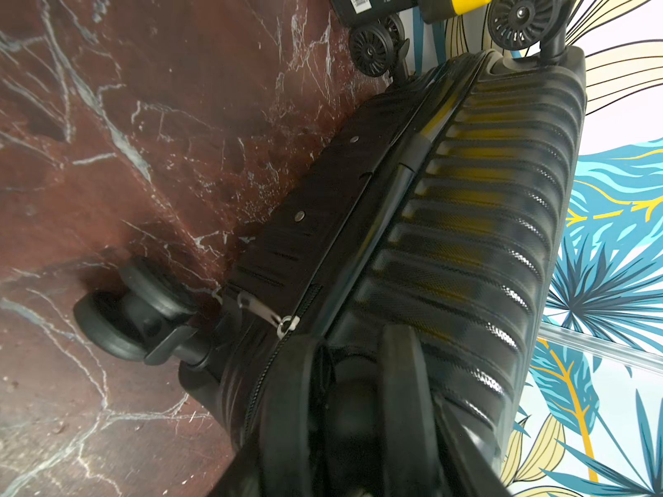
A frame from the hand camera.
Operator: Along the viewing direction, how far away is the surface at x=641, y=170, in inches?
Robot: 14.6 in
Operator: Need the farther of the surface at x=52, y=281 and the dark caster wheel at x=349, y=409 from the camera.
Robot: the surface at x=52, y=281
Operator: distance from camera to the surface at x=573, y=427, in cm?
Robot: 60.5 cm
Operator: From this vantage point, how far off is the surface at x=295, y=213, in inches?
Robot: 9.0 in
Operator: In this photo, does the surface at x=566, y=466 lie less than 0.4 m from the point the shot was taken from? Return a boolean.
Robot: false
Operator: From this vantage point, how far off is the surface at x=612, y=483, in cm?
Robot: 52.7 cm
